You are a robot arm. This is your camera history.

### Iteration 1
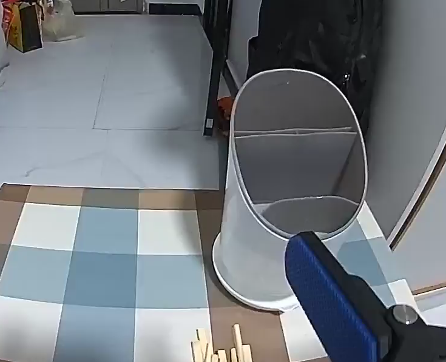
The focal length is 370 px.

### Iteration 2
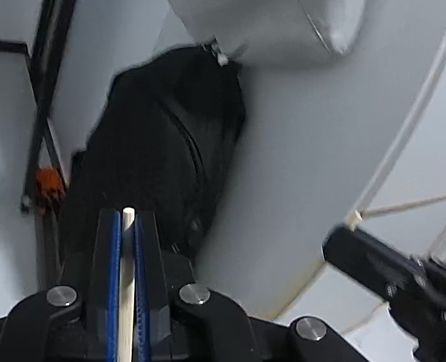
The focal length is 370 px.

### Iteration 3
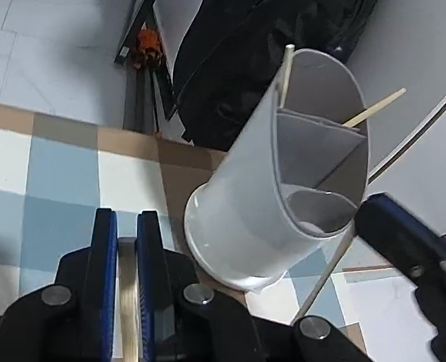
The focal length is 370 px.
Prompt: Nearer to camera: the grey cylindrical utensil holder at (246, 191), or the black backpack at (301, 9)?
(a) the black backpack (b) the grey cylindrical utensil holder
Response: (b) the grey cylindrical utensil holder

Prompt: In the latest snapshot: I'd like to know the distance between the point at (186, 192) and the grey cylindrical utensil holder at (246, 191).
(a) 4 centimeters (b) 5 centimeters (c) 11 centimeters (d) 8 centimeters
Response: (c) 11 centimeters

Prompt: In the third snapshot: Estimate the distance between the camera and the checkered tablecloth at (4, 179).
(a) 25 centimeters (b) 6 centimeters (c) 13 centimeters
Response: (a) 25 centimeters

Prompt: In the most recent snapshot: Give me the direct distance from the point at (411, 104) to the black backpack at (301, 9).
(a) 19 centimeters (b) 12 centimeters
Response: (a) 19 centimeters

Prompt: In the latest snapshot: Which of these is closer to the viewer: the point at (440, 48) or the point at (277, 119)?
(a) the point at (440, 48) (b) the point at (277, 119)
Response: (b) the point at (277, 119)

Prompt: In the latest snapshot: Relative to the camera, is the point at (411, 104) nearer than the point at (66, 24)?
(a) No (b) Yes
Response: (b) Yes

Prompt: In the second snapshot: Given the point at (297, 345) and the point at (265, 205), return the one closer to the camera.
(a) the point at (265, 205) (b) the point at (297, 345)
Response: (b) the point at (297, 345)

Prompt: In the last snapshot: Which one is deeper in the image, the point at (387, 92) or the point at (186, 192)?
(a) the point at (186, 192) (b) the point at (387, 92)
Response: (b) the point at (387, 92)

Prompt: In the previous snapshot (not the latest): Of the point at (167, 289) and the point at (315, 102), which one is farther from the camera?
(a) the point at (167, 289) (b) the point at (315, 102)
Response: (b) the point at (315, 102)

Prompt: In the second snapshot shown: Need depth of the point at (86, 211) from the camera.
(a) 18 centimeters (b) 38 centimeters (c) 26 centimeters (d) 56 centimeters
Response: (d) 56 centimeters

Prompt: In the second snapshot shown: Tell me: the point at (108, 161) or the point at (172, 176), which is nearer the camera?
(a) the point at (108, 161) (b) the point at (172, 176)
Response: (b) the point at (172, 176)

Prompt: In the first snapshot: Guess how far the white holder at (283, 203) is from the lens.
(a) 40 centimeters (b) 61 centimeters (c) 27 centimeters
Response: (c) 27 centimeters

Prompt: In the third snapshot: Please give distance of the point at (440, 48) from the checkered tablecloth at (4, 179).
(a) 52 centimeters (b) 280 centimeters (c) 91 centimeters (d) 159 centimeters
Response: (a) 52 centimeters

